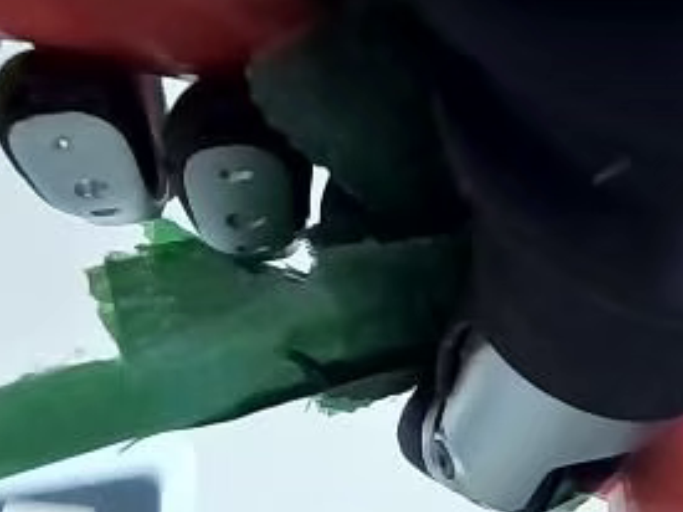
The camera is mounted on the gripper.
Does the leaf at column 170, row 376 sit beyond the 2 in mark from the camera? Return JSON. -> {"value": true}
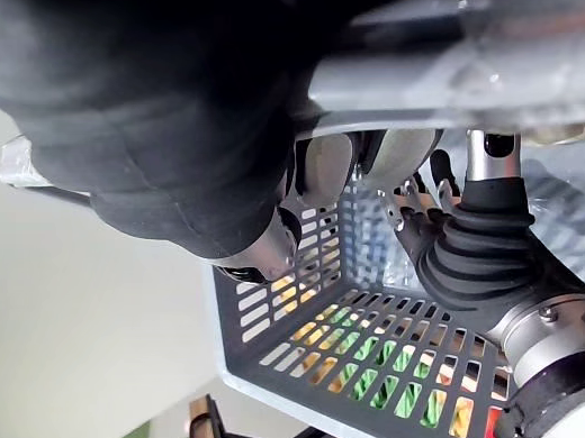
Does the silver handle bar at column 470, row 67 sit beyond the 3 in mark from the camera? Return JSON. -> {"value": false}
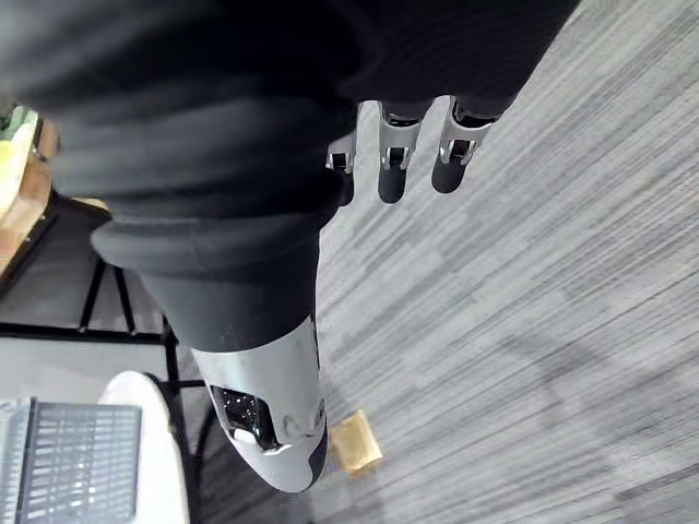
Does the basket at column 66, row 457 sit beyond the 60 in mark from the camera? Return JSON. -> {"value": false}
